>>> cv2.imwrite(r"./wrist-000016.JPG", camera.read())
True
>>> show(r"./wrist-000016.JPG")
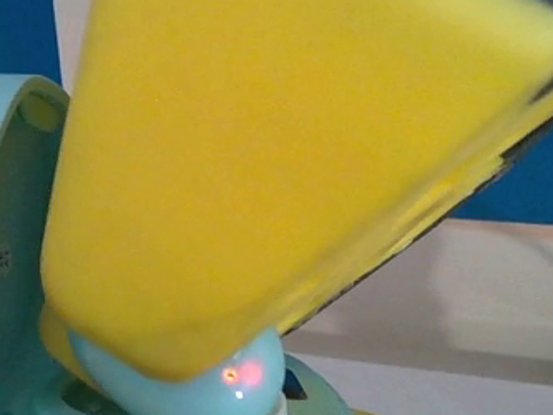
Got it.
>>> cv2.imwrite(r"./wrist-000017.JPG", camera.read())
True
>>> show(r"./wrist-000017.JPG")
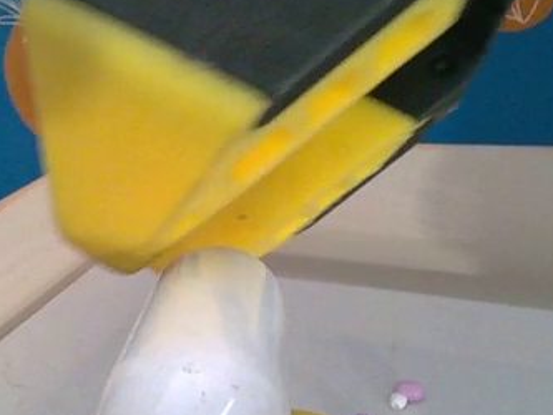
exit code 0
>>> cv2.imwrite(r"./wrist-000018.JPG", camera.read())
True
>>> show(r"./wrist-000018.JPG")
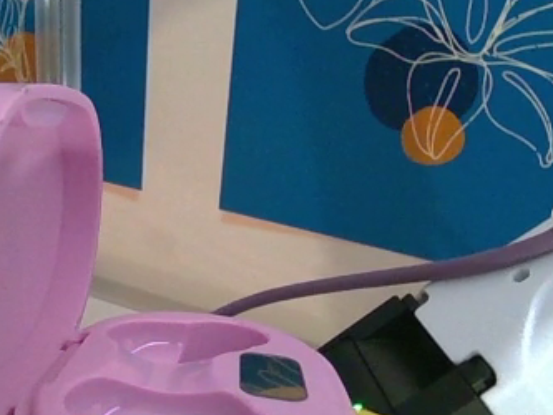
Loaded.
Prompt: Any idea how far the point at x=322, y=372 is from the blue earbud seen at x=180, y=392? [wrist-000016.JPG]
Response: 587 mm.

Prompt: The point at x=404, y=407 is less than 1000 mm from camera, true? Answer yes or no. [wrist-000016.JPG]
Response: Yes.

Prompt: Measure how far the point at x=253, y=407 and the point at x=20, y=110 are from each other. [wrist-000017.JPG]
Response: 703 mm.

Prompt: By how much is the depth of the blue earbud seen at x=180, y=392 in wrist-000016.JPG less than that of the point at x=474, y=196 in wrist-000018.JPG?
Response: 639 mm.

